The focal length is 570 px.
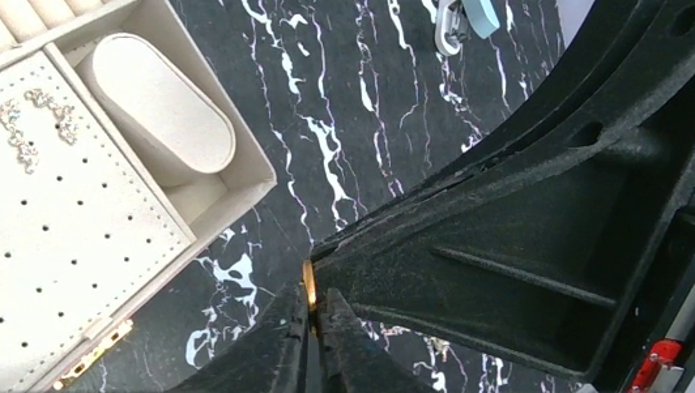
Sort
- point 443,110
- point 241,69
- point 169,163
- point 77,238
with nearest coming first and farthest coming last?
point 77,238 < point 169,163 < point 241,69 < point 443,110

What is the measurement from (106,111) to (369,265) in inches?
5.53

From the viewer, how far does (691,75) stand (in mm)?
130

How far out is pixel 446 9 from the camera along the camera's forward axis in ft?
1.680

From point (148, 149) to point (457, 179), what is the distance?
0.456 ft

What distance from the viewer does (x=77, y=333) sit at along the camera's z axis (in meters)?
0.204

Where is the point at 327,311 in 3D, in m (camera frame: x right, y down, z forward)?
(-0.004, 0.025, 0.120)

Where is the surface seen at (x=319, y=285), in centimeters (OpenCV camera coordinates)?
(-0.8, 2.4, 15.0)

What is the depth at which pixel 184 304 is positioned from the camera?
0.319m

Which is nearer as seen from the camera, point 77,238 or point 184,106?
point 77,238

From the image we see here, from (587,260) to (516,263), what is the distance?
0.020 meters

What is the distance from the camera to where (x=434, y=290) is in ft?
0.504

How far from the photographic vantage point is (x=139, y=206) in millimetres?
229

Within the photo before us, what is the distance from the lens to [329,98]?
41.6cm

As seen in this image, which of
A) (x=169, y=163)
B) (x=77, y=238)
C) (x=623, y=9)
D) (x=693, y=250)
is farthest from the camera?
(x=169, y=163)

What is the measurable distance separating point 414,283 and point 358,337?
0.051m

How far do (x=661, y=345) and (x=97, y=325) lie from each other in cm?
18.3

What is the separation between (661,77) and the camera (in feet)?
0.434

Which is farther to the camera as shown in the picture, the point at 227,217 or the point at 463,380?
the point at 463,380

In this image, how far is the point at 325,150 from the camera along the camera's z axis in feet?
1.336

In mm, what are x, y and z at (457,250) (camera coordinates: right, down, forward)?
(29, 14, 149)

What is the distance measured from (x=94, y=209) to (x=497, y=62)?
455mm
